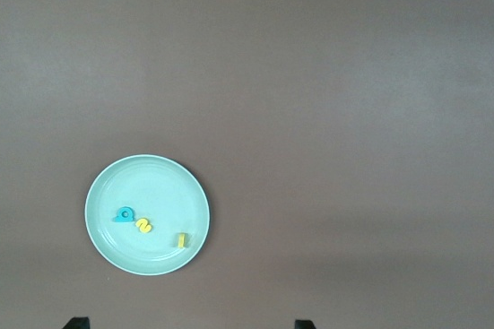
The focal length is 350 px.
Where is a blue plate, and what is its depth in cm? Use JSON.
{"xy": [143, 190], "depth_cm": 56.4}
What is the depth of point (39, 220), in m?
0.582
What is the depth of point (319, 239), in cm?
58.5
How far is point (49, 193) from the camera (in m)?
0.573
